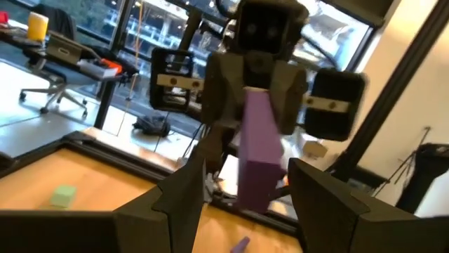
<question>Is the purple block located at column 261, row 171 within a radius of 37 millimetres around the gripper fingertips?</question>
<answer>Yes</answer>
